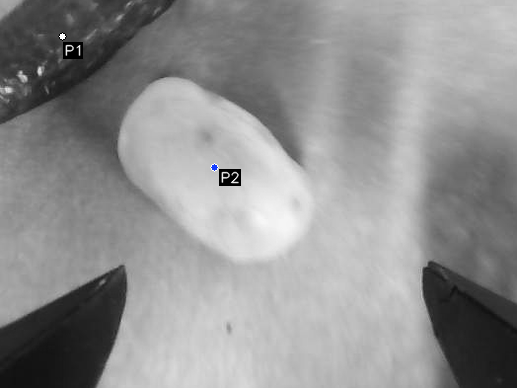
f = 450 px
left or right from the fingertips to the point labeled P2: left
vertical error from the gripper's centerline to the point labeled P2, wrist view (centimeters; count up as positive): 1.6
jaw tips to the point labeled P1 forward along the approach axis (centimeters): 9.1
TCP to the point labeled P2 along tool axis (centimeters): 6.0
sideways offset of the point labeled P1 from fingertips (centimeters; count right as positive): -9.2
